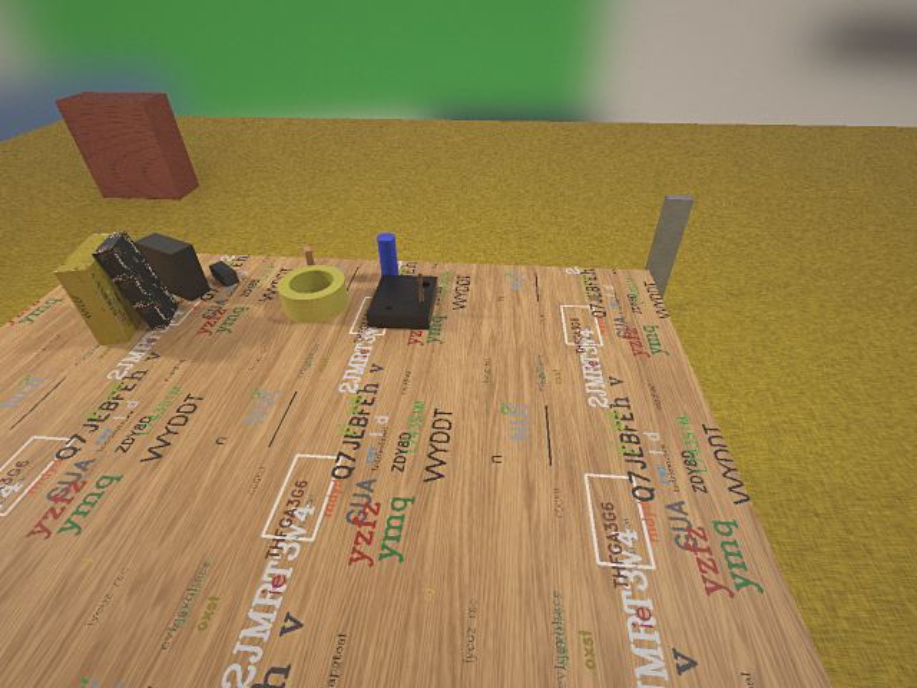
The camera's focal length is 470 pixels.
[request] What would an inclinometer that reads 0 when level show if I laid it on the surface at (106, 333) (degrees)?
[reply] 90 deg
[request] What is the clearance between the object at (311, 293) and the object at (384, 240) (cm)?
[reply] 8.0 cm
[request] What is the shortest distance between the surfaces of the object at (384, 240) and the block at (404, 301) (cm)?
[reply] 1.8 cm
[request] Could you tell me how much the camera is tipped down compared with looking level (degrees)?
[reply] 39 deg
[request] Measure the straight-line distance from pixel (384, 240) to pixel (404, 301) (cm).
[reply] 13.3 cm
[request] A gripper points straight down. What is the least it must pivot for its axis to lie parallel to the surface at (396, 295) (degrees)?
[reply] 90 deg
